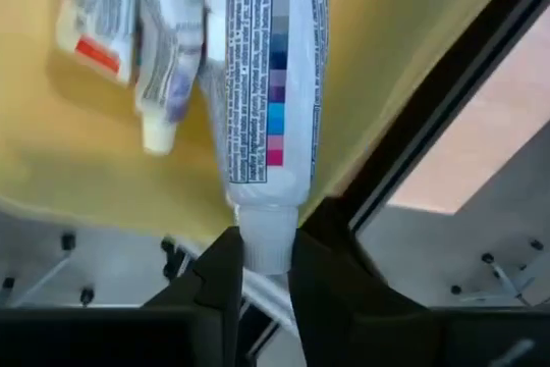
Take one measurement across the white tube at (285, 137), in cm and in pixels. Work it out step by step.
Real span ≈ 2.2 cm
Opposite edges: (227, 137), (318, 137)
Apparent span = 318 − 227 = 91 px
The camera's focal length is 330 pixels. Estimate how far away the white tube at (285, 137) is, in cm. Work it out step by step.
Depth = focal length × real span ÷ apparent span = 330 × 2.2 ÷ 91 = 8.0 cm
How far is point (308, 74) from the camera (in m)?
0.08
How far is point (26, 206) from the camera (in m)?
0.11
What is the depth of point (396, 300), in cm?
6.1
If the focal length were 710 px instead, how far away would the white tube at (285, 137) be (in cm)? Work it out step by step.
Depth = focal length × real span ÷ apparent span = 710 × 2.2 ÷ 91 = 17.2 cm
